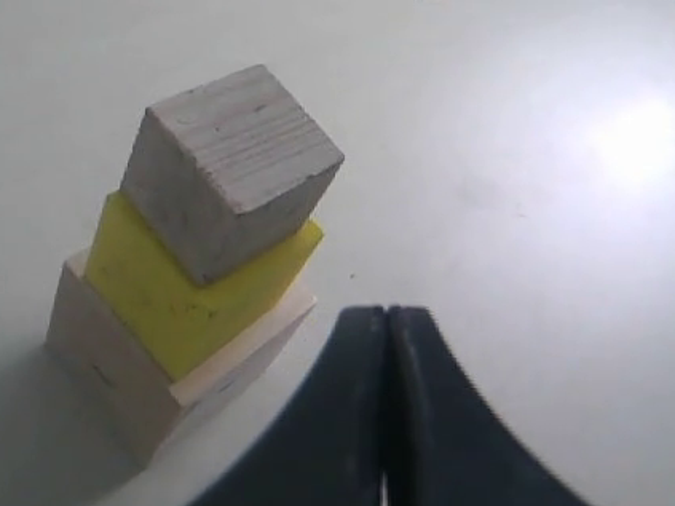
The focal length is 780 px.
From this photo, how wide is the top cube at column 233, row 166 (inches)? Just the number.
2.6
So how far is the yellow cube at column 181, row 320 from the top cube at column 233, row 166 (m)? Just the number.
0.071
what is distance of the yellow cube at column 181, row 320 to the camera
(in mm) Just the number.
288
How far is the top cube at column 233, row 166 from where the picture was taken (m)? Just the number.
0.254
